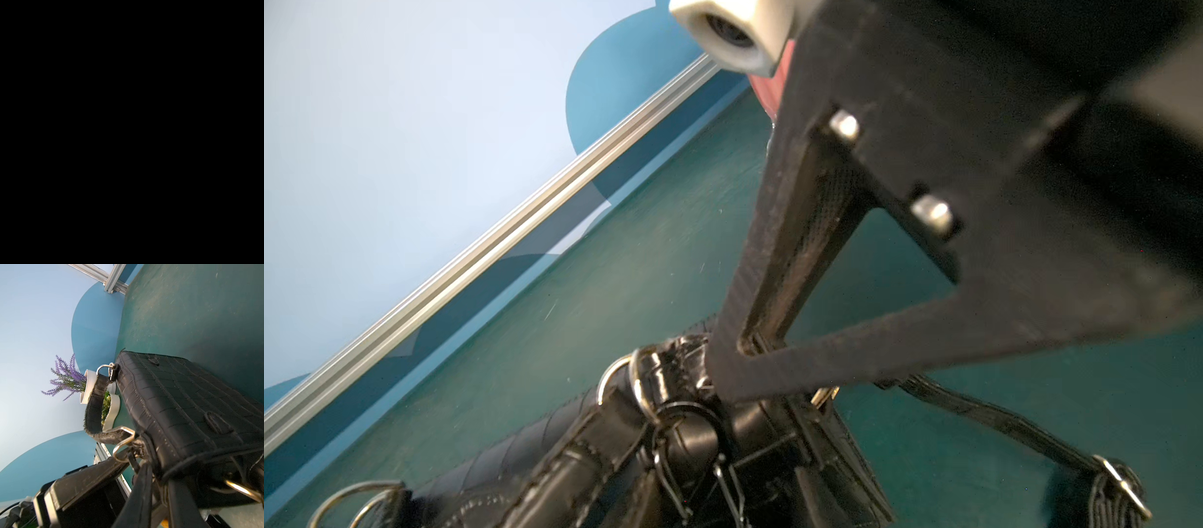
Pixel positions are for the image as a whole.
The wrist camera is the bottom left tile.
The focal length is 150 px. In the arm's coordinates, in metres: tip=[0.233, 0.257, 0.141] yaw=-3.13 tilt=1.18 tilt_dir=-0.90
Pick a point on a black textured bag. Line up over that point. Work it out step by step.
Black textured bag: at (184, 405)
Where the gripper would land: (255, 467)
Gap right in the image ≈ 0.005 m, after correcting for the viewing angle (in raw pixels, the point is left of the landing spot)
Gap up in the image ≈ 0.048 m
Image right, in the arm's axes = (cos(yaw), sin(yaw)) = (cos(-3.13), sin(-3.13)) = (-1.000, -0.012)
Image up, in the arm's axes = (-sin(yaw), cos(yaw)) = (0.012, -1.000)
Move = gap right * image right + gap up * image up = 0.005 * (-1.000, -0.012) + 0.048 * (0.012, -1.000) = (-0.004, -0.048) m
Target = tip + move = (0.233, 0.257) + (-0.004, -0.048) = (0.229, 0.209) m
Length of the move = sqrt((-0.004)^2 + (-0.048)^2) = 0.048 m
Lined up before the move (within 0.02 m)? 0.048 >= 0.02, so no
